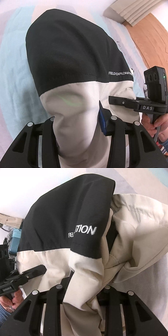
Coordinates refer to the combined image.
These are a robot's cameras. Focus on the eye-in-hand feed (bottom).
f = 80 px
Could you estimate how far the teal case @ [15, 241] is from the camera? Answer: approximately 743 mm
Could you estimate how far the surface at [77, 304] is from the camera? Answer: approximately 64 mm
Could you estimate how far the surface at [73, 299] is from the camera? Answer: approximately 66 mm
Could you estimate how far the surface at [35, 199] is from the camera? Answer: approximately 587 mm
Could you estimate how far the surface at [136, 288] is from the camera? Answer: approximately 99 mm
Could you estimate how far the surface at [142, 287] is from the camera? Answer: approximately 93 mm
